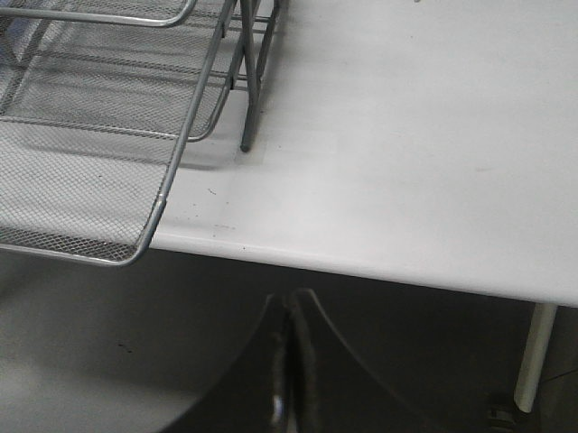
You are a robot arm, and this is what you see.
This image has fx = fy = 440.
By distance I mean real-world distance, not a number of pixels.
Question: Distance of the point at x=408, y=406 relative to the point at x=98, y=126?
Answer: 44.9 cm

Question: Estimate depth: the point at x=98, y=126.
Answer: 45.0 cm

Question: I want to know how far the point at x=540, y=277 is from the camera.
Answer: 39.4 cm

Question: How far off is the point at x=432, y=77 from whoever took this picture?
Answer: 51.9 cm

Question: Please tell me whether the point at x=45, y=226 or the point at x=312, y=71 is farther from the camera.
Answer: The point at x=312, y=71

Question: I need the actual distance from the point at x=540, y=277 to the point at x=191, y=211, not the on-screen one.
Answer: 32.5 cm

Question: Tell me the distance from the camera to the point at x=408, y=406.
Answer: 6.6 cm

